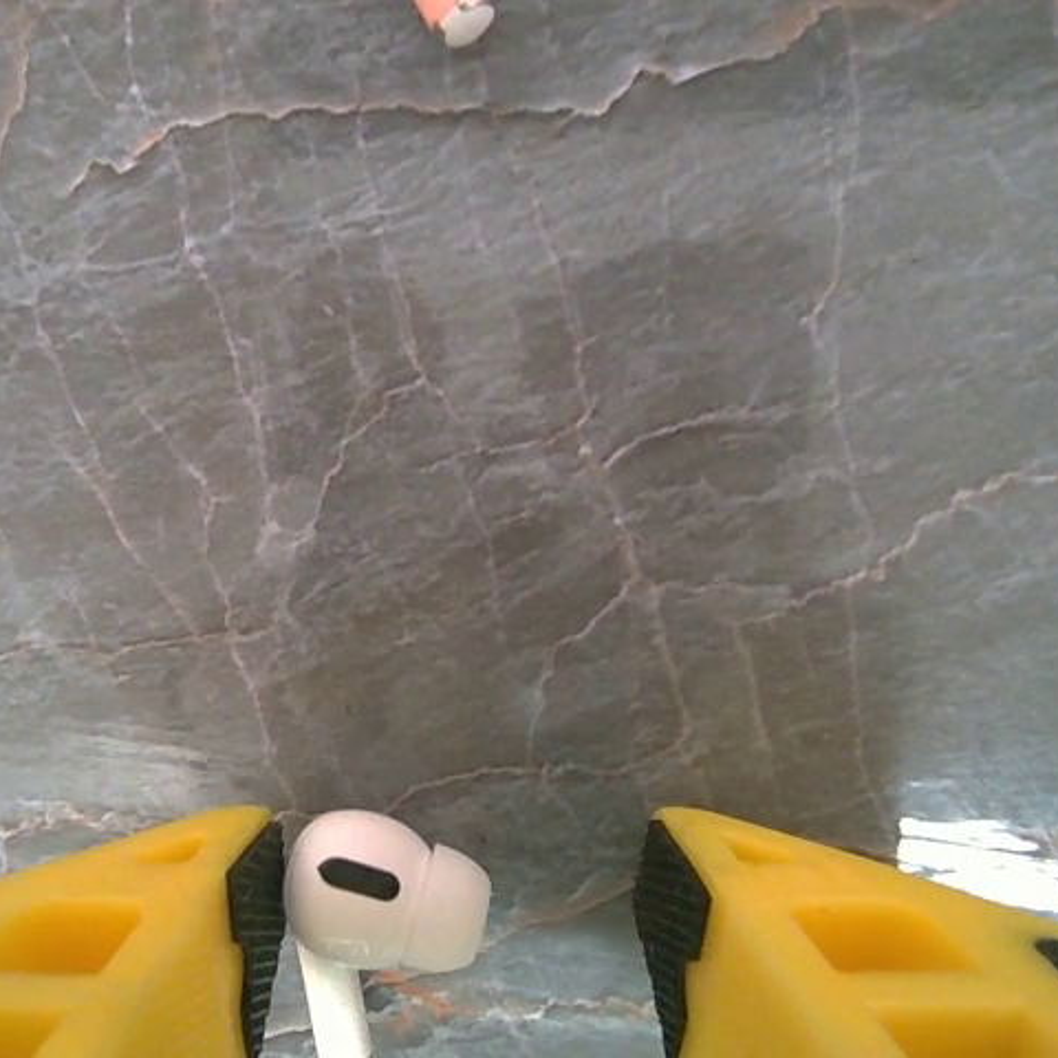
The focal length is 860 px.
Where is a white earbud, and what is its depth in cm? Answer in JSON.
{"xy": [373, 898], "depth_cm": 8.7}
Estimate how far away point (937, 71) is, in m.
0.07
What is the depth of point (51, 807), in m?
0.11
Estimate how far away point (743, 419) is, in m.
0.08
